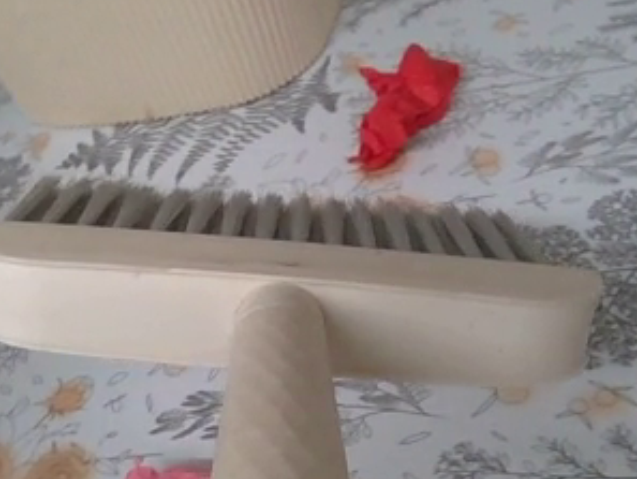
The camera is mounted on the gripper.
> How far off is point (535, 117) from whoever took this picture? Reply in plain English.
Roughly 386 millimeters from the viewpoint.
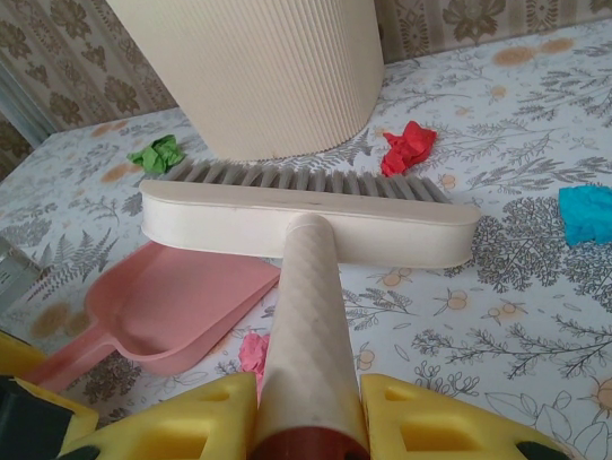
> How far off is point (583, 350) from whoever took this picture? Reply in plain English.
Roughly 234 millimeters from the viewpoint.
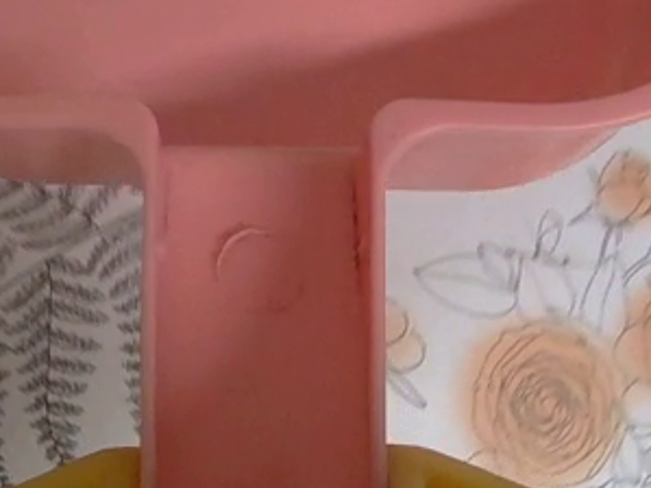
> How far off is point (258, 44) from whoever took this picture? Reply in plain English.
Roughly 125 millimeters from the viewpoint.
